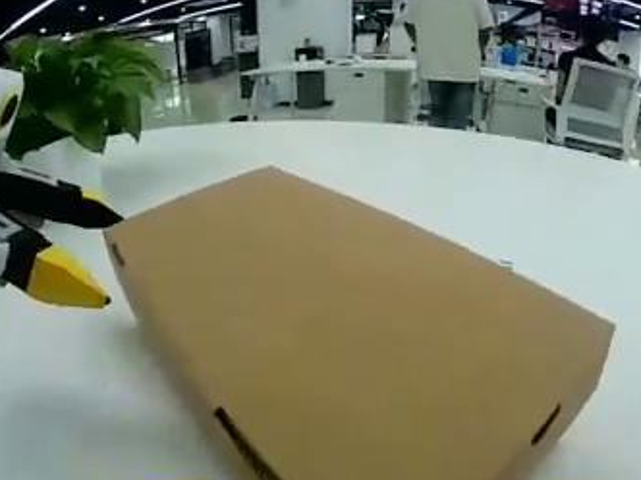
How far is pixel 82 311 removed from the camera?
34.6 cm

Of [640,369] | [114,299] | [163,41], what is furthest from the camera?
[163,41]

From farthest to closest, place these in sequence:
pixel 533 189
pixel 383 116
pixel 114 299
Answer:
pixel 383 116
pixel 533 189
pixel 114 299

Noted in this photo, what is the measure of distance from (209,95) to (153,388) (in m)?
5.841

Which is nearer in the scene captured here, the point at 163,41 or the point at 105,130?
the point at 105,130

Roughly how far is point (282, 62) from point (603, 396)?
580.3 cm

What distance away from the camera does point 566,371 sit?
118 millimetres

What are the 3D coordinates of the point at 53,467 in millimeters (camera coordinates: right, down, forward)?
(-182, 137, 193)

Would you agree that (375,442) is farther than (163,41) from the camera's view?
No

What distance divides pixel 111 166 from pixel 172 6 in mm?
6473

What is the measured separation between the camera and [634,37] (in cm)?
425.2

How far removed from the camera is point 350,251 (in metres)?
0.196

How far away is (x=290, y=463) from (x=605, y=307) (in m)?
0.326

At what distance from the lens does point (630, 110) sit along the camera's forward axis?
1861 millimetres

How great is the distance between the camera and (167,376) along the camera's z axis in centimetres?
26.2

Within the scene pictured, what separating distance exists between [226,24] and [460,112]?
4800mm

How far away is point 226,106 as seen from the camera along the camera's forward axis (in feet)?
16.575

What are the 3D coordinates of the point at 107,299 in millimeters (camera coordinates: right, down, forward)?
(-118, 28, 201)

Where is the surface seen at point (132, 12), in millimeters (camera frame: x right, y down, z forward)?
(-3234, -3995, 5613)

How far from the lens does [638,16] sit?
415.8 centimetres

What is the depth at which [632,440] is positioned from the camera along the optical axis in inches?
6.95

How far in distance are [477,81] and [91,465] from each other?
274.1cm

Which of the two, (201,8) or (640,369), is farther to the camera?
(201,8)
